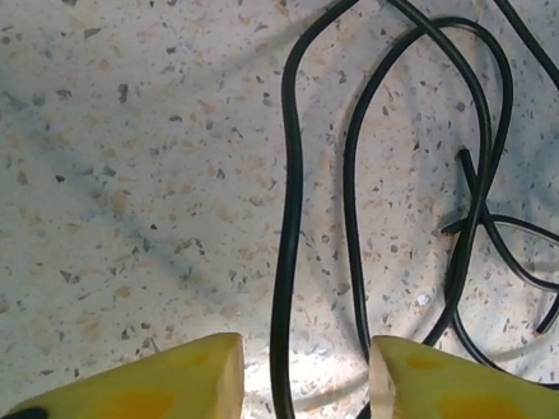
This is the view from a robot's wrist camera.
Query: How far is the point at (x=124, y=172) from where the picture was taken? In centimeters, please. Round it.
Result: Roughly 11 cm from the viewpoint.
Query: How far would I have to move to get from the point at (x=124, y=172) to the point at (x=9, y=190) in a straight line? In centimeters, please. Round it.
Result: Just about 2 cm.
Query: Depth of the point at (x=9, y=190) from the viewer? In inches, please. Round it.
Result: Close to 4 in.
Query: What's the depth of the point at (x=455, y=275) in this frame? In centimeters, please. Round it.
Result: That's 15 cm.
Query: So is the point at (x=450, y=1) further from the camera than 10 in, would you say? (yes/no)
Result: no
